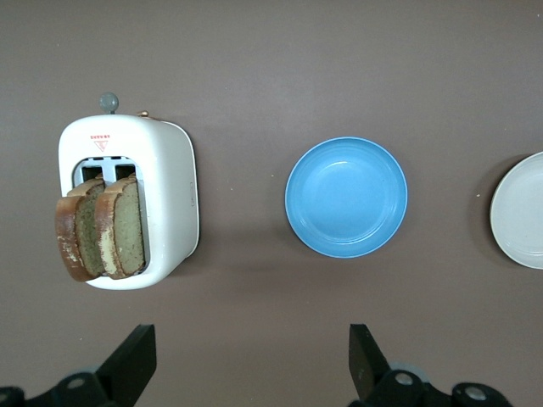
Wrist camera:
**Question:** Checking: how far is the spot at (496, 220) from my camera right now? No need to be exact.
**Answer:** approximately 21 in

**Question:** What distance is the spot at (92, 213) from the camera at? No need to be exact.
**Answer:** approximately 15 in

**Question:** What distance separates the spot at (243, 95) from the camera? No need to be exact.
**Answer:** approximately 21 in

**Question:** Let me check the distance from the spot at (243, 95) to the spot at (443, 84). No need to be exact.
**Answer:** approximately 13 in

**Question:** How far away from the viewer does the spot at (85, 191) sit? No need to be exact.
**Answer:** approximately 14 in

**Question:** Measure how far the spot at (354, 162) and the spot at (92, 213) are from each other. No need to be exact.
**Answer:** approximately 15 in

**Question:** need distance the spot at (471, 195) to the spot at (85, 191)
No need to be exact.
**Answer:** approximately 23 in

**Question:** Compute the depth of the spot at (471, 195) in camera coordinates. No need to be exact.
**Answer:** approximately 22 in

